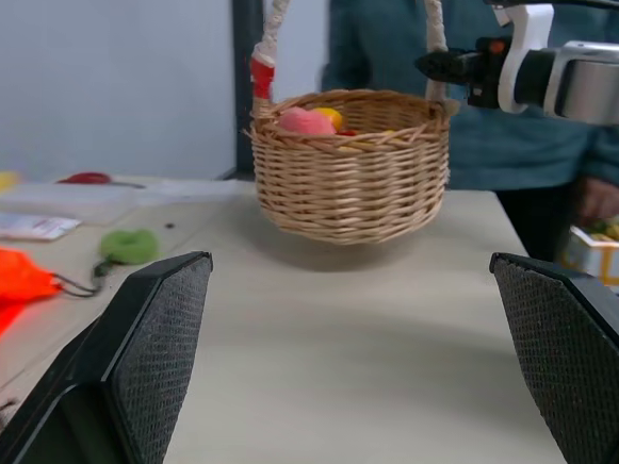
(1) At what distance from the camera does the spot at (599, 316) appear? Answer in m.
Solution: I'd say 0.066 m.
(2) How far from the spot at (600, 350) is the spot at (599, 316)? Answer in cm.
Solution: I'd say 0.6 cm.
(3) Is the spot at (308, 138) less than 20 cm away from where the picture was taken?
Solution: No
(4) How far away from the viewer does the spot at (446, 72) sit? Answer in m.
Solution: Somewhere near 0.383 m.
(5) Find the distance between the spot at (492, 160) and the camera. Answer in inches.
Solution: About 26.9 in.
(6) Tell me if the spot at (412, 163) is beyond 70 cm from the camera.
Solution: No
